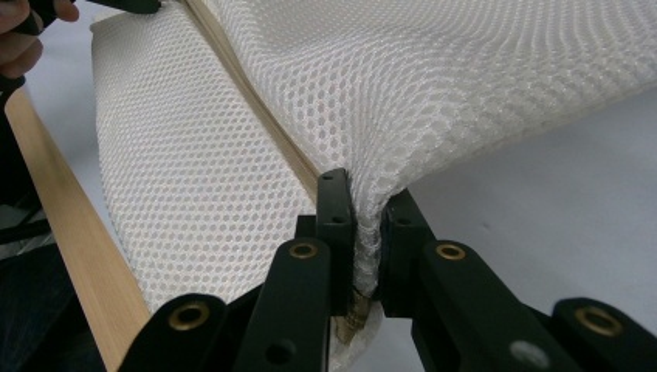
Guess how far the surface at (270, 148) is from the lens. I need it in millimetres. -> 141 millimetres
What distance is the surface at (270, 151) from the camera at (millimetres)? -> 140 millimetres
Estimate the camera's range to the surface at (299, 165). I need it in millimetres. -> 130 millimetres
